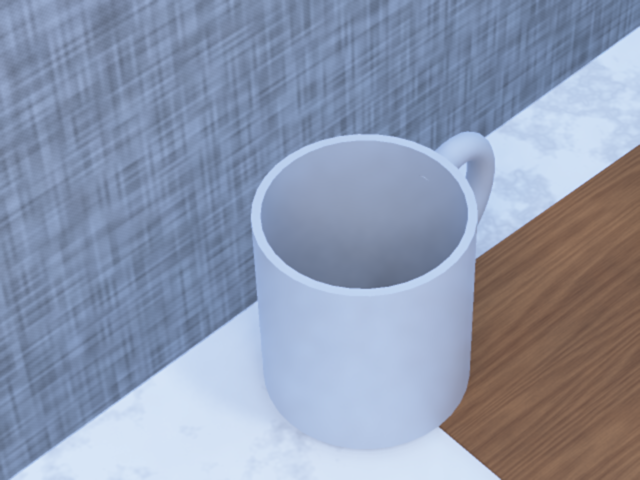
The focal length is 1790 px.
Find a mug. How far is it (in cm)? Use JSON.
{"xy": [369, 239], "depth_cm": 62.4}
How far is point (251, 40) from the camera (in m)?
0.875
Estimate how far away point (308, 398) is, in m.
0.587
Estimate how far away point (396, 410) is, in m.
0.585
